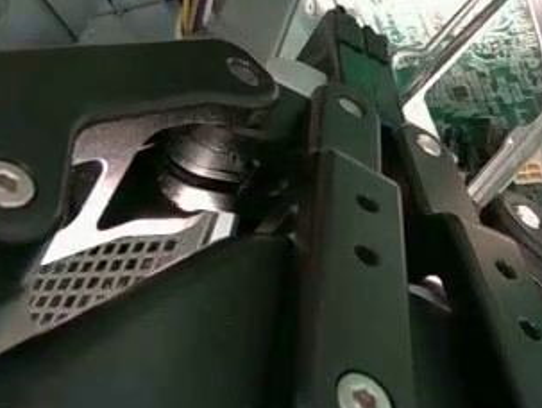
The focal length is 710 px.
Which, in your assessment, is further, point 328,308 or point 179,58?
point 179,58

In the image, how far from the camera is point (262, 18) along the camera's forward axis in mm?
187

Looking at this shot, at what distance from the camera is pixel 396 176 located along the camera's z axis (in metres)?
0.12

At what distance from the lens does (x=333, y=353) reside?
7.0cm

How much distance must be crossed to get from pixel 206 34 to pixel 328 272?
13.0 cm

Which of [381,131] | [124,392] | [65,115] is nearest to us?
[124,392]

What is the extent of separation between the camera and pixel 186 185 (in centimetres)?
11.3

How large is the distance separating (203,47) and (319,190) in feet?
0.12

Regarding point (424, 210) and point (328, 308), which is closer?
point (328, 308)

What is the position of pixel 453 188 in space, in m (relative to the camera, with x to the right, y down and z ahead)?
(0.031, -0.003, 0.120)

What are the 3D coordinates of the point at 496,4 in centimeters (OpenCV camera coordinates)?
(5.7, -5.0, 17.3)

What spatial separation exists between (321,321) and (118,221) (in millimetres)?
44

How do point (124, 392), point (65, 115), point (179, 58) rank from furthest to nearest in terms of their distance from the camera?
point (179, 58), point (65, 115), point (124, 392)

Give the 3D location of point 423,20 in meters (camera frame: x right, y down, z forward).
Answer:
(0.042, -0.051, 0.191)

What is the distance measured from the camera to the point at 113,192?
0.11 meters

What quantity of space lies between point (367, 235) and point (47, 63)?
0.156 feet

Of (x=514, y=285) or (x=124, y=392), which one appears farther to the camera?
(x=514, y=285)

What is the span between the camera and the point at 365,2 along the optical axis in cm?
19.2

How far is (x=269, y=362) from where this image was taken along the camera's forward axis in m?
0.07

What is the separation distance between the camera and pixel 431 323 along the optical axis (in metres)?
0.09

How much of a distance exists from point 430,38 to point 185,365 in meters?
0.15

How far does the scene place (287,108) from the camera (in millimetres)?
122

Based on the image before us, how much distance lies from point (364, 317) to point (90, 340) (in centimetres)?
2.8
